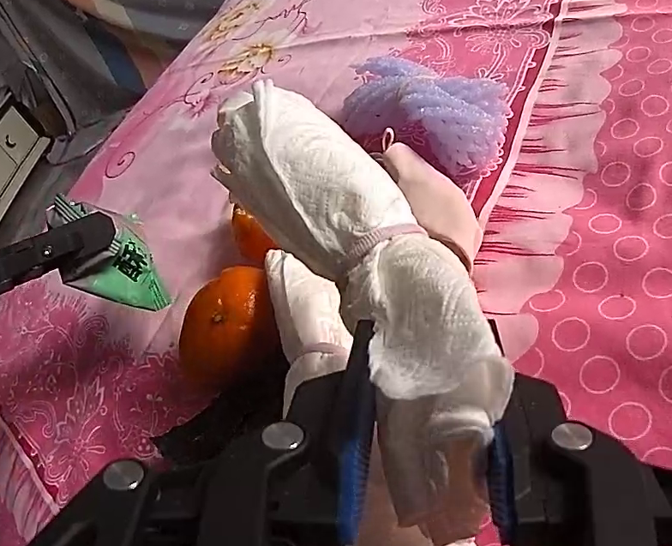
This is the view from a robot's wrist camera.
Operator: Guess how far the spot at pixel column 51, row 320 is from the lens.
1. 8.7 inches 2. 2.6 inches 3. 4.7 inches 4. 15.9 inches
Robot: 4
Operator: More than 9 inches between the camera and the spot at pixel column 191, row 123?
1. No 2. Yes
Robot: 2
Operator: Next: depth of the spot at pixel column 344, row 21 minus depth of the spot at pixel column 369, row 364.
1. 6.7 inches 2. 13.6 inches
Robot: 2
Operator: I'd like to know which is nearer the camera: the spot at pixel column 301, row 183 or the spot at pixel column 558, row 129.
1. the spot at pixel column 301, row 183 2. the spot at pixel column 558, row 129
Robot: 1
Operator: I want to know how far the spot at pixel column 632, row 439 is from the camera.
1. 5.9 inches 2. 27.0 inches 3. 9.8 inches 4. 16.3 inches
Robot: 1
